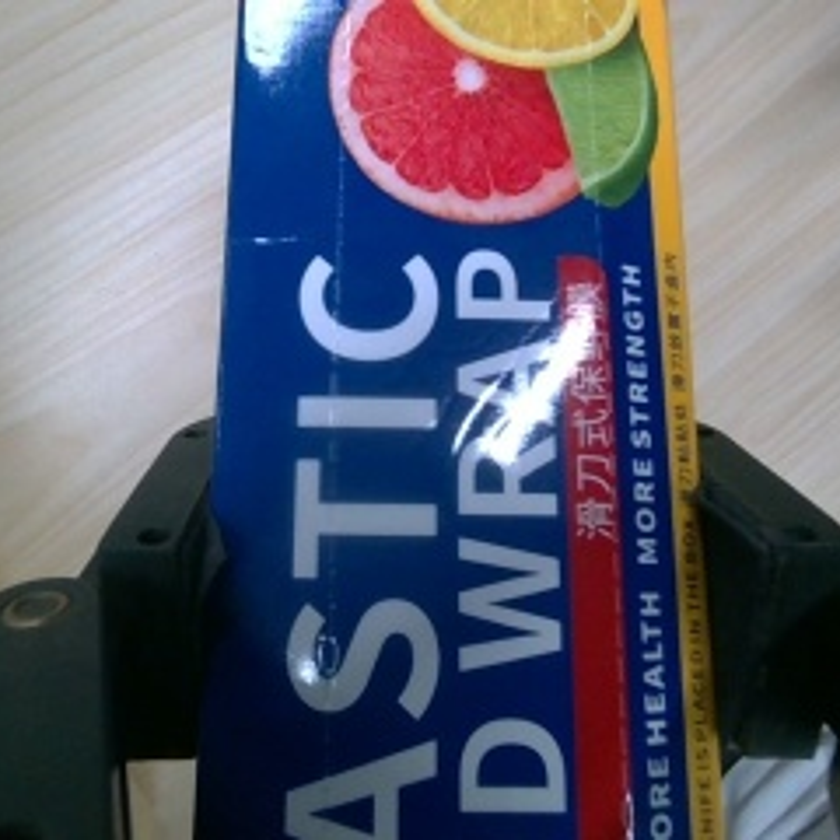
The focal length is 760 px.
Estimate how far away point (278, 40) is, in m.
0.093
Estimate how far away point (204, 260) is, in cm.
29.3
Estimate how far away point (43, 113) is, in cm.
28.2
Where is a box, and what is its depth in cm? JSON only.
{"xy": [460, 691], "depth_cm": 7.8}
